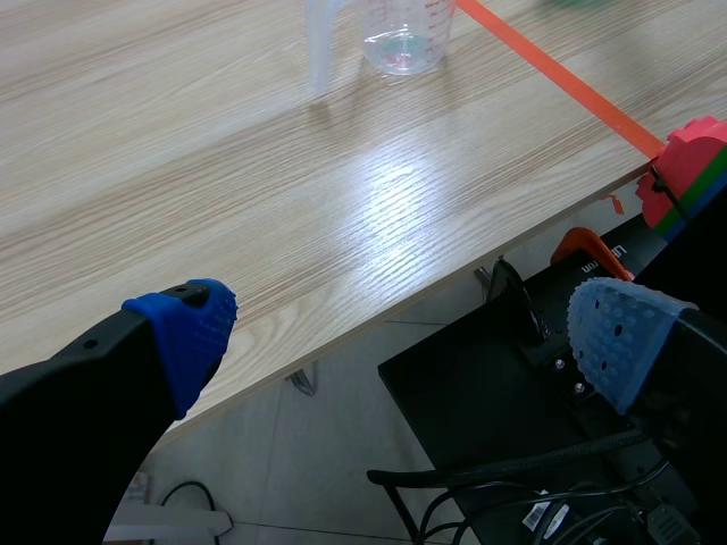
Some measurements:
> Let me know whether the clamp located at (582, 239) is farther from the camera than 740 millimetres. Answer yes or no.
No.
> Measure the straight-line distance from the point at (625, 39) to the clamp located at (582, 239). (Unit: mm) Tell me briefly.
roughly 219 millimetres
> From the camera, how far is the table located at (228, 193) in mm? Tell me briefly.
It's roughly 335 millimetres from the lens.
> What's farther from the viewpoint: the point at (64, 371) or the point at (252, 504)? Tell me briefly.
The more distant is the point at (252, 504).
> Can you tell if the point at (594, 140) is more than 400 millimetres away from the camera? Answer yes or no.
No.
